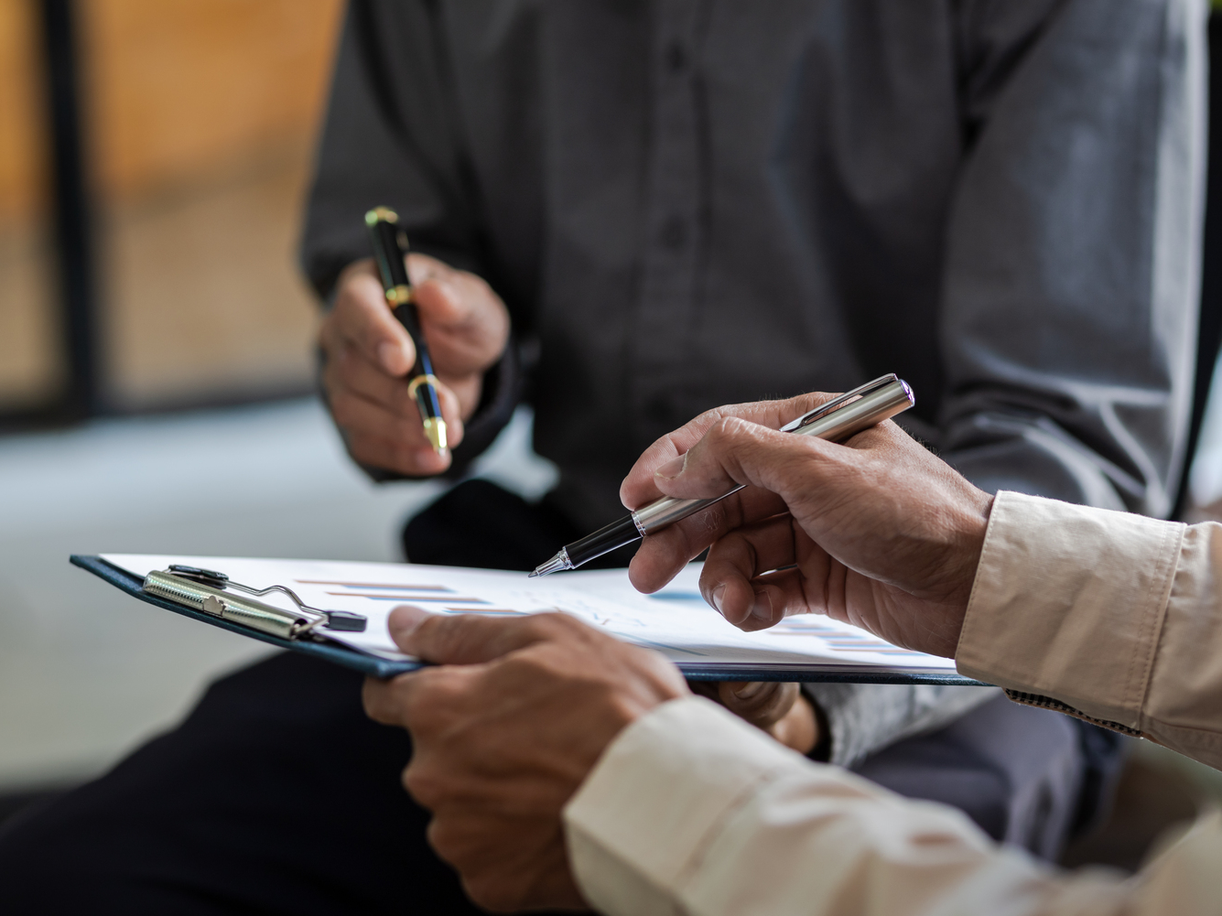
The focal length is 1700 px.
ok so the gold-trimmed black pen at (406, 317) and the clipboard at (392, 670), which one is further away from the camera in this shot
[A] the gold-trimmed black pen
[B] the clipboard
A
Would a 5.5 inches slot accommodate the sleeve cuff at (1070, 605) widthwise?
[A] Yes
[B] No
A
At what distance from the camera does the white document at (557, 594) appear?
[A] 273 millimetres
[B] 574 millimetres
B
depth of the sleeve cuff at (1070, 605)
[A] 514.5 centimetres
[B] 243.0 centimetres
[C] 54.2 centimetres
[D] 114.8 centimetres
C
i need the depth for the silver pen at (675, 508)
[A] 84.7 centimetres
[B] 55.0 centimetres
B
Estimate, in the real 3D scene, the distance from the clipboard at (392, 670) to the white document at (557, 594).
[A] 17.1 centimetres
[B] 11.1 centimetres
B
